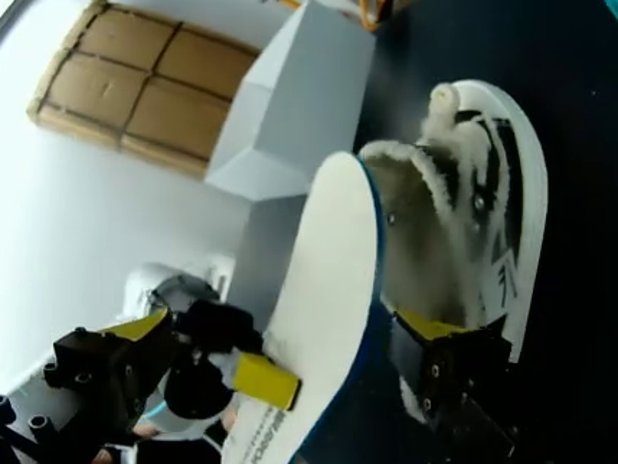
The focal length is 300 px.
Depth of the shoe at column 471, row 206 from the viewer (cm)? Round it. 14cm
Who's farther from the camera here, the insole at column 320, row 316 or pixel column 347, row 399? pixel column 347, row 399
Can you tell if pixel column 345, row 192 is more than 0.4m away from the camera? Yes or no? no
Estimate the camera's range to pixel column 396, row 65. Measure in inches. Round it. 15in
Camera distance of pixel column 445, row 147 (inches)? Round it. 7in
